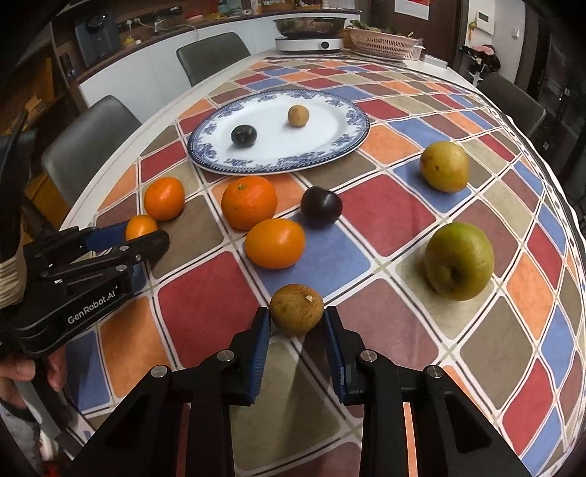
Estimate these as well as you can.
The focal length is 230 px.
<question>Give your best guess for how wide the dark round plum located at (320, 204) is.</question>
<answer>Just about 2.8 centimetres.</answer>
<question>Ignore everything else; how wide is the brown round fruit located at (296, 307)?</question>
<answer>That'd be about 2.6 centimetres.</answer>
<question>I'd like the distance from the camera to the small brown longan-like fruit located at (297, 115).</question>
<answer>Looks like 22.1 centimetres.</answer>
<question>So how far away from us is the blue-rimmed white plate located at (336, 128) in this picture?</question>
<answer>Close to 23.0 centimetres.</answer>
